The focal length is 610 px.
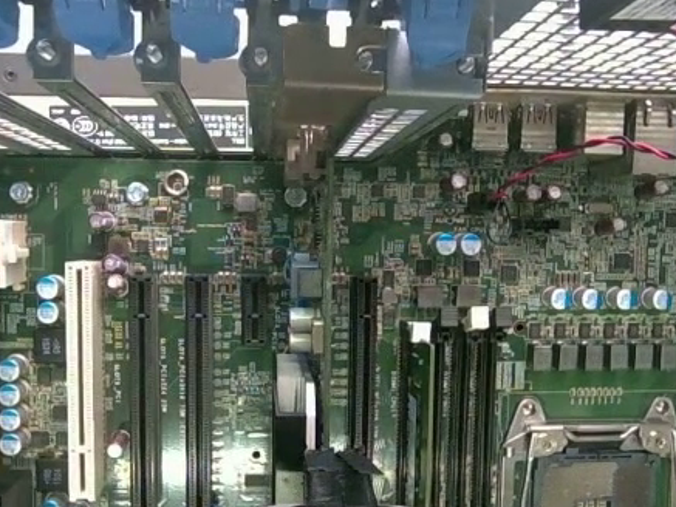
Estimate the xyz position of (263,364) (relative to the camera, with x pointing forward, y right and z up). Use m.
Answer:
(0.230, -0.028, -0.042)

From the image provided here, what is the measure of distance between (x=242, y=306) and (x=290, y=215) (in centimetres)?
3.9

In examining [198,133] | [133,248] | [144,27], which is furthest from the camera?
[133,248]

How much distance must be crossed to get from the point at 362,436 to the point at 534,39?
0.15m

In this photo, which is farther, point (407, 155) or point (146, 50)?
point (407, 155)

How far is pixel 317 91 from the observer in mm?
121

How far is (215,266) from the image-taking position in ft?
0.74

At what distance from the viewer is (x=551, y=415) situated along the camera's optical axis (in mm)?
242

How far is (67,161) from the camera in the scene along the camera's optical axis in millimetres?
219

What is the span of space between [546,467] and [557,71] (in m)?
0.15

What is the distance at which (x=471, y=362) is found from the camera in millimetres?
234

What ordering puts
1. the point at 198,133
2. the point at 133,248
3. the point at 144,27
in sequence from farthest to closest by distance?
the point at 133,248 > the point at 198,133 > the point at 144,27

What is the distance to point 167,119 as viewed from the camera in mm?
165

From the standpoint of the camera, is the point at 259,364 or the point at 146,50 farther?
the point at 259,364

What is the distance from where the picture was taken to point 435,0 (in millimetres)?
108

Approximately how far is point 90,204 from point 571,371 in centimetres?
19.6

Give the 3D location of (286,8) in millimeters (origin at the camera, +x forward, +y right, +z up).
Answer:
(116, -10, 46)

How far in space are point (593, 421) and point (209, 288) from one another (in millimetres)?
160

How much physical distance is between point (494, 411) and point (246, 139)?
0.14 m

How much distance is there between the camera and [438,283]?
0.774ft

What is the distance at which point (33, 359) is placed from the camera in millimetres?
216

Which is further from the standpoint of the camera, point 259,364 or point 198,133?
point 259,364

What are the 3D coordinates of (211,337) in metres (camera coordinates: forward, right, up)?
(0.226, -0.048, -0.032)
